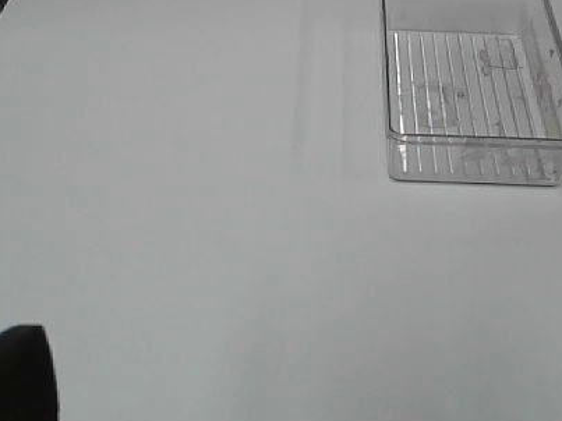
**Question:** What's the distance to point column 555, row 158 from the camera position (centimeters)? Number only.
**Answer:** 44

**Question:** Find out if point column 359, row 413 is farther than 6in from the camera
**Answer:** Yes

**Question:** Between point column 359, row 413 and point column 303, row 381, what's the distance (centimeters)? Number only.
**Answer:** 3

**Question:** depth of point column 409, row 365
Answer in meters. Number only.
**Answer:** 0.38

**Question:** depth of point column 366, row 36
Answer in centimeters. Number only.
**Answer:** 57

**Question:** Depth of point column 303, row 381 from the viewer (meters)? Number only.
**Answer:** 0.38

